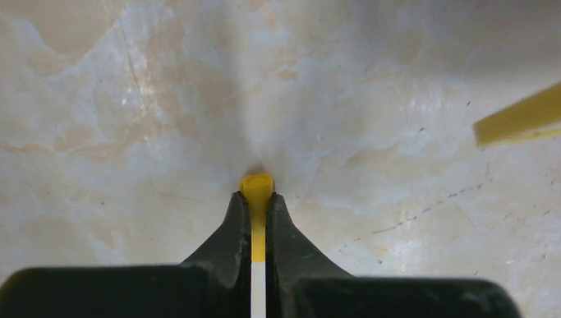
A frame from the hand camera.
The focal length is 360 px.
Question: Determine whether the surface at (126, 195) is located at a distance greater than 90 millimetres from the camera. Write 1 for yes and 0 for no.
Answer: 1

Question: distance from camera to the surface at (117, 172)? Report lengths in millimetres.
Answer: 150 millimetres

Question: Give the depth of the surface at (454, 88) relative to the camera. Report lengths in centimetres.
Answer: 13.2 centimetres

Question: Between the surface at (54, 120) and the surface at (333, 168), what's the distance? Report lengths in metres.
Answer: 0.115 metres

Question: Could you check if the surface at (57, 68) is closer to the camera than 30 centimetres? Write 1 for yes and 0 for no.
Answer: 1

